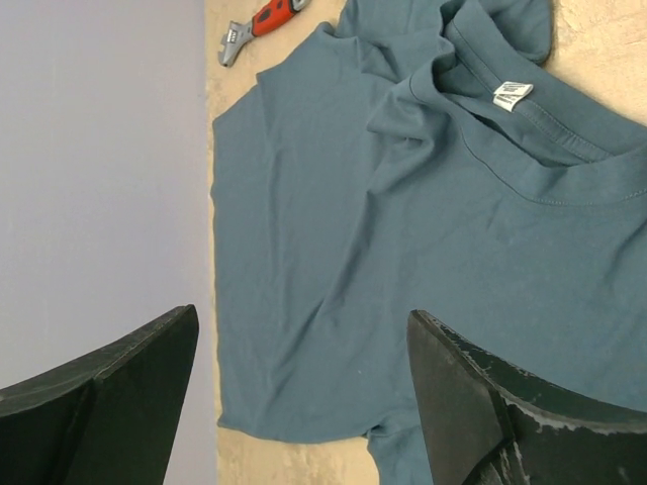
(1) The spot at pixel column 392, row 406 is how far from the white neck tag near column 514, row 93? I need it in cm. Number only.
Solution: 27.0
(2) For this image, is the camera closer to the spot at pixel column 506, row 260 or not, when compared with the spot at pixel column 53, row 350? (Y/N)
Solution: Y.
(3) For this image, is the camera closer to the spot at pixel column 422, row 295 or not, when compared with the spot at pixel column 610, row 380? (Y/N)
Solution: N.
(4) For this photo, is the white neck tag near column 514, row 93 or the spot at pixel column 371, row 317 closer to the camera?
Solution: white neck tag near column 514, row 93
(5) I need to know which is nearer the camera, the spot at pixel column 300, row 104 or the spot at pixel column 392, row 406.
Solution: spot at pixel column 392, row 406
